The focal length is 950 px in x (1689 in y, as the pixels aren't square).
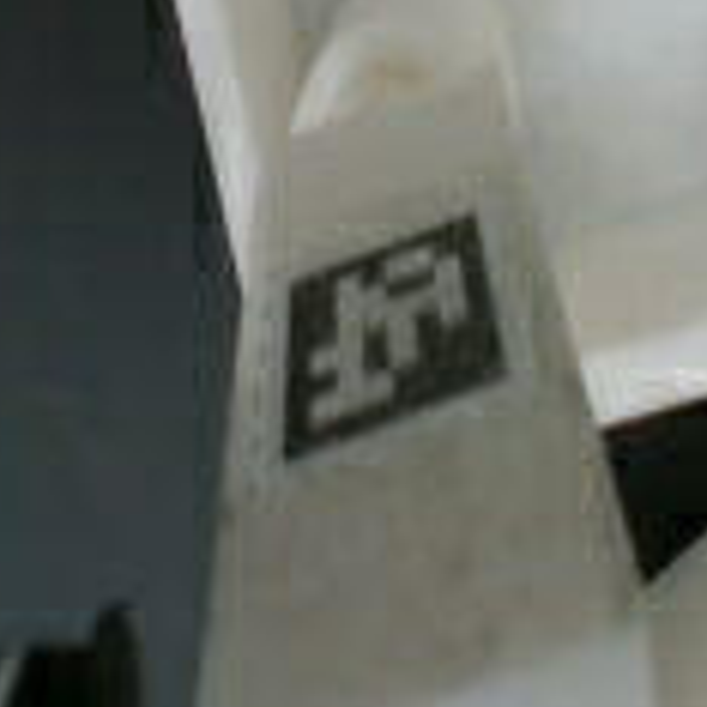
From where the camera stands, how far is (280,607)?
0.260 ft

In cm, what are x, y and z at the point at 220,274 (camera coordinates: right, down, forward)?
(-2.6, -0.9, 18.5)

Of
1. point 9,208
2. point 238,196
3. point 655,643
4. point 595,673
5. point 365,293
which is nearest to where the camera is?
point 595,673

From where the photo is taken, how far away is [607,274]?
154 millimetres

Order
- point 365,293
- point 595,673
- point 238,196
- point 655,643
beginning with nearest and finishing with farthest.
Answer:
point 595,673, point 365,293, point 238,196, point 655,643

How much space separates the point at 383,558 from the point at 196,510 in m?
0.128

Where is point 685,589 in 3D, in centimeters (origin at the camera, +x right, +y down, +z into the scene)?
(6.0, 2.4, 17.2)

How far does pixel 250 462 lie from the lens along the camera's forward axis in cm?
9.1

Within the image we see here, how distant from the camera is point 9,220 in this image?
19.2 centimetres

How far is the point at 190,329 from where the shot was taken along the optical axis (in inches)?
7.47

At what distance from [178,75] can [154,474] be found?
0.051 meters

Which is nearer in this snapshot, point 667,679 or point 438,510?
point 438,510

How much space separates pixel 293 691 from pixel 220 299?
11.6 centimetres

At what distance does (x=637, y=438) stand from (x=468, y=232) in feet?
0.270

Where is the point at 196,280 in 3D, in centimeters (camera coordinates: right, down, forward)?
(-3.0, -0.8, 18.7)

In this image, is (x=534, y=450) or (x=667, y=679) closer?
(x=534, y=450)

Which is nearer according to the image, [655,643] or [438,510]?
[438,510]

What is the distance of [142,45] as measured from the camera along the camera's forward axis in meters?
0.176

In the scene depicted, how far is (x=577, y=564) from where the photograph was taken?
7.2 centimetres

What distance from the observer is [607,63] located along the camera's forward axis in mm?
154

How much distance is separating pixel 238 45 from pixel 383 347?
5.9cm

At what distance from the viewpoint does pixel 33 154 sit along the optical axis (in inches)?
7.36
